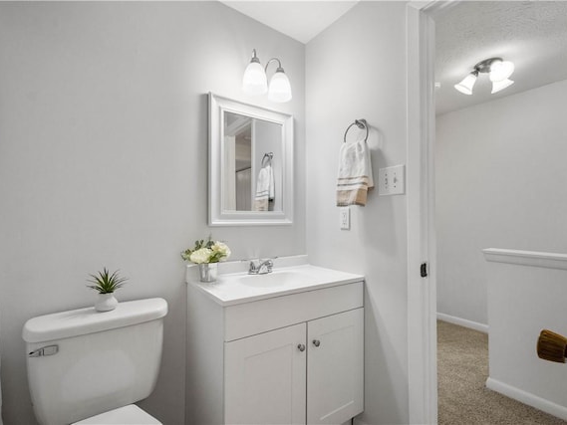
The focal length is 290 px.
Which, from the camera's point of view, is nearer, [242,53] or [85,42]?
[85,42]

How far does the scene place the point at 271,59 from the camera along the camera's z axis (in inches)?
72.3

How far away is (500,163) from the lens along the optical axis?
2857 mm

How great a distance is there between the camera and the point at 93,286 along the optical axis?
1284 mm

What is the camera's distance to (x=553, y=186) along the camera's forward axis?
2544 millimetres

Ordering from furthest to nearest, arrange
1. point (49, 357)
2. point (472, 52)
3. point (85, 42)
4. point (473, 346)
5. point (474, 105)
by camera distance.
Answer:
point (474, 105), point (473, 346), point (472, 52), point (85, 42), point (49, 357)

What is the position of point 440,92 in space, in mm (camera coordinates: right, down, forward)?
(1527, -1168, 2807)

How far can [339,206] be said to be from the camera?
1609 mm

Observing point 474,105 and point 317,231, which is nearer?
point 317,231

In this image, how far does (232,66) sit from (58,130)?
96cm

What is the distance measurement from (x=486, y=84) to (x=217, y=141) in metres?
2.49

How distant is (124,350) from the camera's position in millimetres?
1152

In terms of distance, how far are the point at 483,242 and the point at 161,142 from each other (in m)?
3.15

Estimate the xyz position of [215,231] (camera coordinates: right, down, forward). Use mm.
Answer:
(-381, 107, 1633)

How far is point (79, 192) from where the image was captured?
1.26 m

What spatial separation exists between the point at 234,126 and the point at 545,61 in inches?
95.3

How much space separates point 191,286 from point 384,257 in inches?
38.8

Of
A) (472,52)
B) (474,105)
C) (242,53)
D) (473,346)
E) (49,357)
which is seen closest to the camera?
(49,357)

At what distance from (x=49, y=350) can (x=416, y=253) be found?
4.88 ft

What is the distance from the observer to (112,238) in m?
1.33

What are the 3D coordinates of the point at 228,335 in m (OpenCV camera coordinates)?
(-0.21, 0.48, 1.14)

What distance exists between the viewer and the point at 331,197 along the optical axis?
1806 millimetres

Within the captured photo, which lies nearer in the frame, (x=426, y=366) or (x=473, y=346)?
(x=426, y=366)
